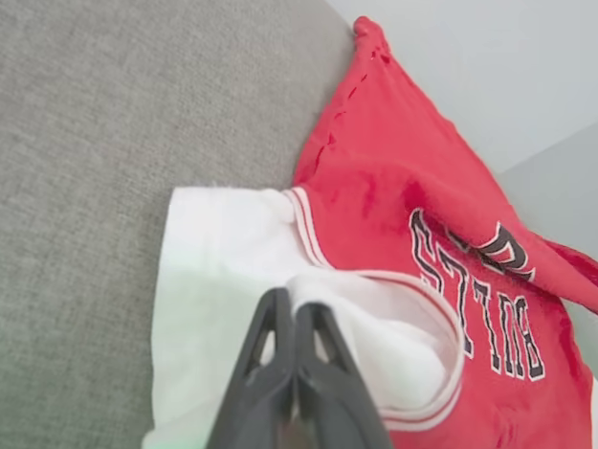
closer to viewer the point at (367, 174) vs the point at (348, 416):
the point at (348, 416)
farther of the point at (383, 248) and the point at (294, 20):
the point at (294, 20)
depth of the point at (475, 388):
25 cm
the point at (187, 346) camera distance:
14 cm
